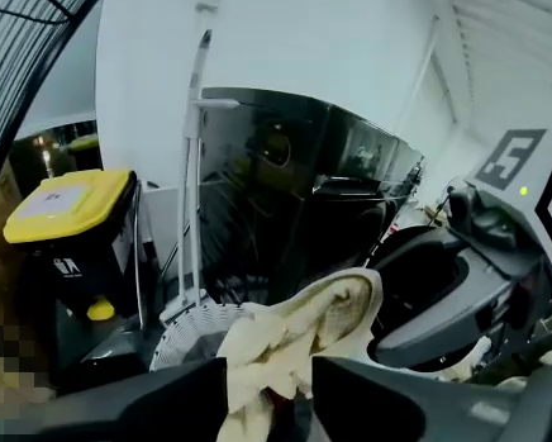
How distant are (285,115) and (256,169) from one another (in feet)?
0.396

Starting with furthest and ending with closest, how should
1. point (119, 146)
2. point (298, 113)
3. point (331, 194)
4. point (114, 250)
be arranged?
point (119, 146)
point (114, 250)
point (331, 194)
point (298, 113)

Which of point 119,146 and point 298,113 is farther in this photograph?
point 119,146

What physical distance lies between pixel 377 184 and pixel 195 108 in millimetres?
418

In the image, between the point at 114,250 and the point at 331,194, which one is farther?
the point at 114,250

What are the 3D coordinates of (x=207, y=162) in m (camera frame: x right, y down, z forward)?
(-0.209, -0.185, 0.578)

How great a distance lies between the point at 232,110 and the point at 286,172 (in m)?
0.226

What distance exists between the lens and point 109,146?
1.995 feet

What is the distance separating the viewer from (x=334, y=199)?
0.355 m

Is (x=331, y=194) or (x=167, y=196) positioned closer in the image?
(x=331, y=194)

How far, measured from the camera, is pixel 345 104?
4.134ft

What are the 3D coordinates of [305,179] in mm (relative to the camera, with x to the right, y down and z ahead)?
(47, -67, 306)

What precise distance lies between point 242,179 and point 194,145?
0.127m

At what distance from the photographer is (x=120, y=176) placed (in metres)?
0.553

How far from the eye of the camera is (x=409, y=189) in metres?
0.584

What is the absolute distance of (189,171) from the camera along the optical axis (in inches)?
16.54

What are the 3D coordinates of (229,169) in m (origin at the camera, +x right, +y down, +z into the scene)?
(-0.113, -0.131, 0.474)

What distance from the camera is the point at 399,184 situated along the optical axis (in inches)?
19.60

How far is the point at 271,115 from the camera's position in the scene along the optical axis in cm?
33.1

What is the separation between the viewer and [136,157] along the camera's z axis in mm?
705

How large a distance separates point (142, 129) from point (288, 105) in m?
0.688

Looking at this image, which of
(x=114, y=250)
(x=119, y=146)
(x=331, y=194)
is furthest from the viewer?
(x=119, y=146)

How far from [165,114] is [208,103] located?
50.4 cm
